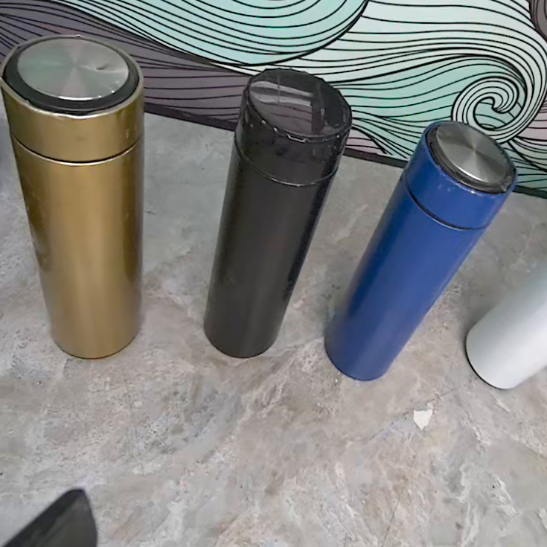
Hit the thermos cap at <71, 82> from its left side, as seen in the image: would it move toward the picture's middle? yes
Which direction, right or left, in the image should the thermos cap at <71, 82> be carried to place it onto the dark lid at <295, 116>? right
